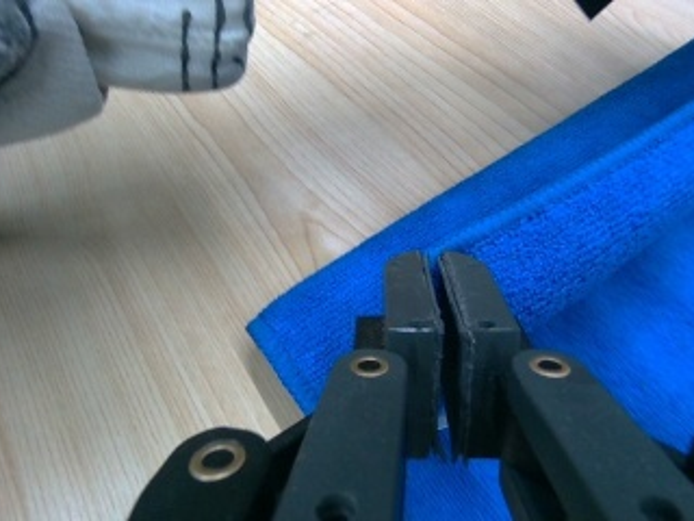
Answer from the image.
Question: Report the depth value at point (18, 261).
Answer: The depth is 19.5 centimetres.

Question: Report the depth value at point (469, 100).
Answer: The depth is 22.7 centimetres.

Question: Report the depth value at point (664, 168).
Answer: The depth is 15.0 centimetres.

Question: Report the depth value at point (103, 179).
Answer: The depth is 21.7 centimetres.

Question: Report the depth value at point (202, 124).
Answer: The depth is 23.3 centimetres.

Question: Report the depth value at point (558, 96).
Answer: The depth is 22.4 centimetres.

